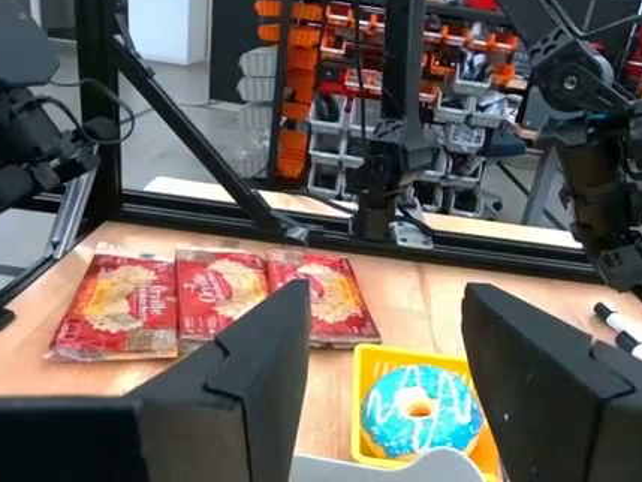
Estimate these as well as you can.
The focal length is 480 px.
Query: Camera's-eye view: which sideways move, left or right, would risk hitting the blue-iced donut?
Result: right
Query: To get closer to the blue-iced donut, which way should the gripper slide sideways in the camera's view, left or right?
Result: right
